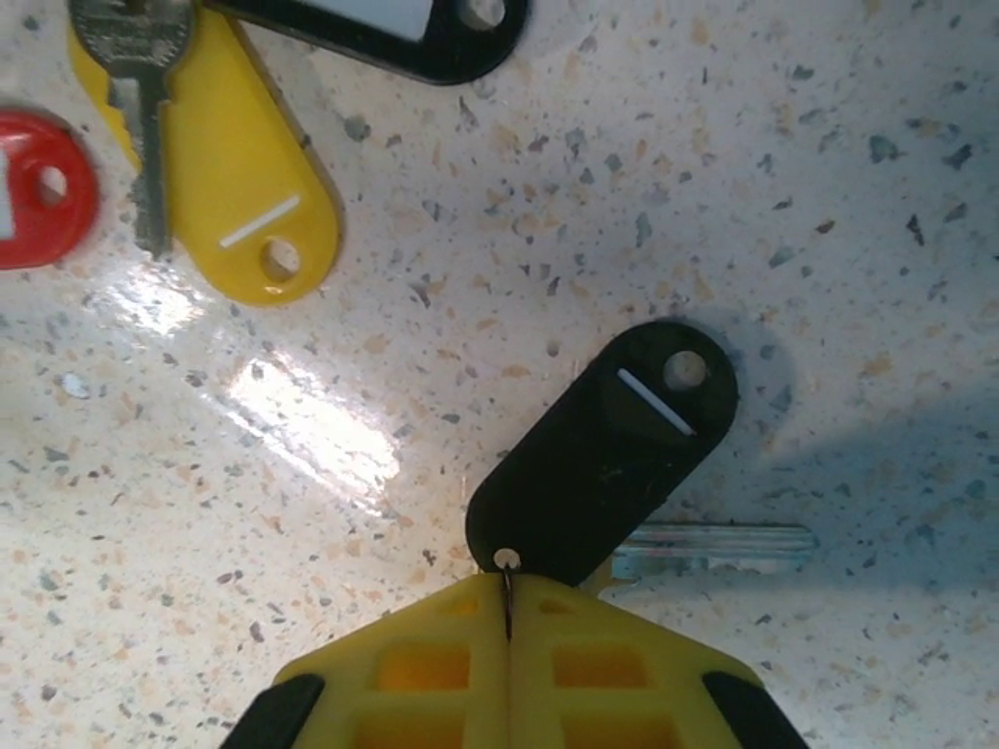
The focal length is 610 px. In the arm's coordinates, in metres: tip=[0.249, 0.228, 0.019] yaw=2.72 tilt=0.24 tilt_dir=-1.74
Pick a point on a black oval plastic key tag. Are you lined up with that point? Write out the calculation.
Black oval plastic key tag: at (647, 412)
Spot straight below the gripper: (513, 579)
Error right in the image ≈ 0.021 m
Error up in the image ≈ 0.030 m
Image right, in the arm's axes = (cos(yaw), sin(yaw)) = (cos(2.72), sin(2.72)) = (-0.912, 0.409)
Image up, in the arm's axes = (-sin(yaw), cos(yaw)) = (-0.409, -0.912)
Move = error right * image right + error up * image up = 0.021 * (-0.912, 0.409) + 0.030 * (-0.409, -0.912) = (-0.031, -0.019) m
Goal = tip + move = (0.249, 0.228) + (-0.031, -0.019) = (0.218, 0.209) m
Length of the move = sqrt((-0.031)^2 + (-0.019)^2) = 0.036 m
Lined up (within 0.02 m)? 0.036 >= 0.02, so no
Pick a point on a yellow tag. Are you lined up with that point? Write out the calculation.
Yellow tag: at (252, 203)
Spot straight below the gripper: (513, 579)
Error right in the image ≈ -0.036 m
Error up in the image ≈ 0.061 m
Image right, in the arm's axes = (cos(yaw), sin(yaw)) = (cos(2.72), sin(2.72)) = (-0.912, 0.409)
Image up, in the arm's axes = (-sin(yaw), cos(yaw)) = (-0.409, -0.912)
Move = error right * image right + error up * image up = -0.036 * (-0.912, 0.409) + 0.061 * (-0.409, -0.912) = (0.008, -0.070) m
Goal = tip + move = (0.249, 0.228) + (0.008, -0.070) = (0.257, 0.158) m
Length of the move = sqrt(0.008^2 + (-0.070)^2) = 0.070 m
Lined up (within 0.02 m)? 0.070 >= 0.02, so no
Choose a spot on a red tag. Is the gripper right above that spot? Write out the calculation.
Red tag: at (42, 219)
Spot straight below the gripper: (513, 579)
Error right in the image ≈ -0.067 m
Error up in the image ≈ 0.059 m
Image right, in the arm's axes = (cos(yaw), sin(yaw)) = (cos(2.72), sin(2.72)) = (-0.912, 0.409)
Image up, in the arm's axes = (-sin(yaw), cos(yaw)) = (-0.409, -0.912)
Move = error right * image right + error up * image up = -0.067 * (-0.912, 0.409) + 0.059 * (-0.409, -0.912) = (0.037, -0.081) m
Goal = tip + move = (0.249, 0.228) + (0.037, -0.081) = (0.286, 0.147) m
Length of the move = sqrt(0.037^2 + (-0.081)^2) = 0.089 m
Lined up (within 0.02 m)? 0.089 >= 0.02, so no
